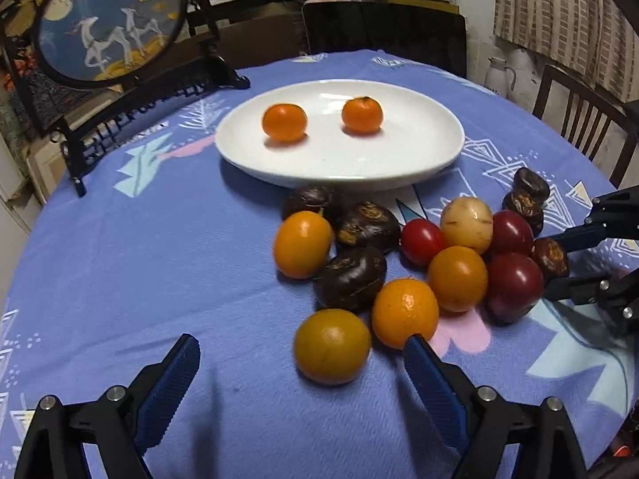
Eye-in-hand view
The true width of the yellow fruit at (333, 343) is 3.4 centimeters.
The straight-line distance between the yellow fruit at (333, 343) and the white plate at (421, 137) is 24.7 centimeters.
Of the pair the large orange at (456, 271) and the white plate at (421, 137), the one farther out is the white plate.
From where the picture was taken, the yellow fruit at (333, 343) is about 11.1 centimeters away.
